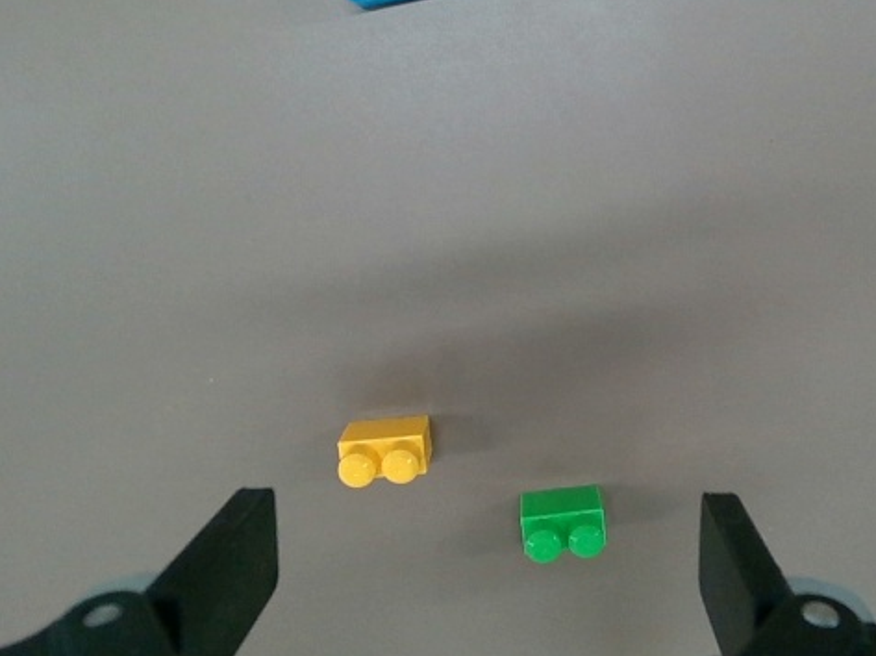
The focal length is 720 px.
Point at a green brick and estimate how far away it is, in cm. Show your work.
Pixel: (565, 516)
Opposite edges: (521, 529), (604, 519)
Span in pixels = √((604 - 521)² + (529 - 519)²) = 84 px
Real span ≈ 6.3 cm
Distance = focal length × real span / span in pixels = 720 × 6.3 / 84 = 54.0 cm
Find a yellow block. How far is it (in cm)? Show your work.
Pixel: (376, 449)
Opposite edges: (339, 455), (430, 447)
Span in pixels = √((430 - 339)² + (455 - 447)²) = 91 px
Real span ≈ 6.5 cm
Distance = focal length × real span / span in pixels = 720 × 6.5 / 91 = 51.4 cm
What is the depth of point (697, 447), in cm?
57.6
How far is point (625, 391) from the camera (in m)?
0.565
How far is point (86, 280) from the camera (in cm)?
53.4
